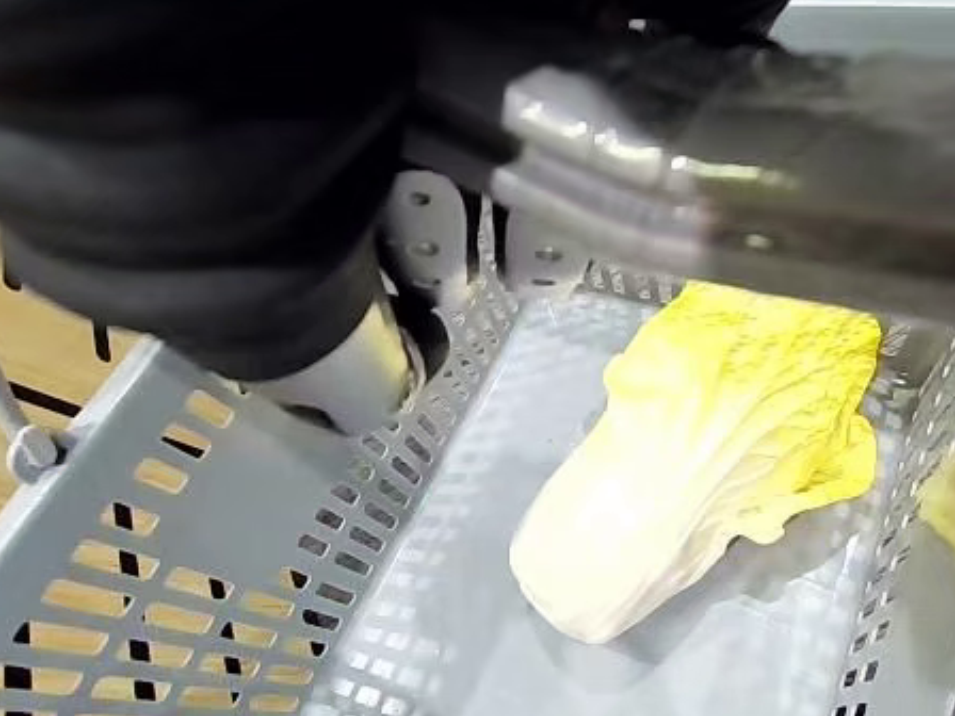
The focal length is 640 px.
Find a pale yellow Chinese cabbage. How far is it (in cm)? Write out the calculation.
Pixel: (732, 431)
Opposite edges: (514, 539), (878, 328)
Span in pixels = sqrt((878 - 514)^2 + (539 - 328)^2) = 421 px
True span ≈ 16.2 cm
Distance from the camera = focal length * true span / span in pixels = 640 * 16.2 / 421 = 24.6 cm
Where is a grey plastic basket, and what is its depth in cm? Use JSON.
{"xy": [282, 612], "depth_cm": 28.1}
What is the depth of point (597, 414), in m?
0.313
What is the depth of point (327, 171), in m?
0.063
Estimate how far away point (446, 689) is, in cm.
29.0
